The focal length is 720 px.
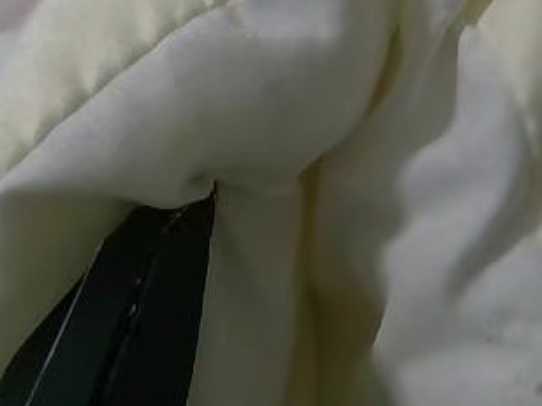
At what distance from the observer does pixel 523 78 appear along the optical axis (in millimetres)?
99

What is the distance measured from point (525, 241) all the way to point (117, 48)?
63 millimetres

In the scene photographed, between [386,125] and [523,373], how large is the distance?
0.04 m

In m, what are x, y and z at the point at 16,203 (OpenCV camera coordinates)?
(-0.028, 0.000, 0.085)

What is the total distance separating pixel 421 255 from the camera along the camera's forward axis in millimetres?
109

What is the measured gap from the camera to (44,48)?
91 millimetres

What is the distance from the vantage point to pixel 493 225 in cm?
10.2

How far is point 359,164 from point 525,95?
2.7 centimetres

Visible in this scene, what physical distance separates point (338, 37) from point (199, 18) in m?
0.02

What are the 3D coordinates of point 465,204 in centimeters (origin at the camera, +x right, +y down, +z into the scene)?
(2.8, 0.0, 10.4)

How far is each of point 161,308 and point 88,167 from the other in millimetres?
18

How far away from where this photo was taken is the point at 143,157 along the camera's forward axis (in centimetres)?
8.7

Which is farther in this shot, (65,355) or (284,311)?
(284,311)

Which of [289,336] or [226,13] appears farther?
[289,336]

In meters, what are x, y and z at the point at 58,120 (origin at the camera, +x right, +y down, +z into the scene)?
(-0.024, -0.010, 0.087)

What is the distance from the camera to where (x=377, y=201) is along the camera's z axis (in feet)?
0.36

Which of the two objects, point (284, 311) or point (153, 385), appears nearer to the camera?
point (153, 385)

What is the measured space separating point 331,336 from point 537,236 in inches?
1.54

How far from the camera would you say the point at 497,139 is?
3.93 inches

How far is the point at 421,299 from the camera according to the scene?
11.1cm

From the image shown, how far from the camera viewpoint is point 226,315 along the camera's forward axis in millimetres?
110
